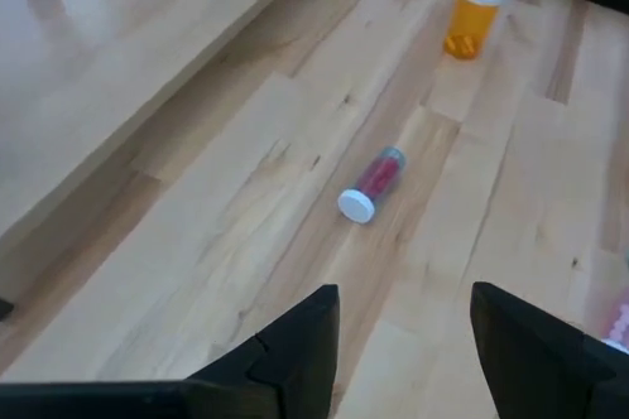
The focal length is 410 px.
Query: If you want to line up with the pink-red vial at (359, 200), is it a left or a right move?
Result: left
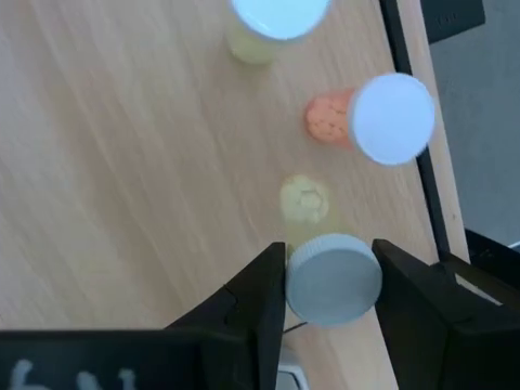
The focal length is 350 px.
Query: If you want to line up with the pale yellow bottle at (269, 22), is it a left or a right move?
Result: left
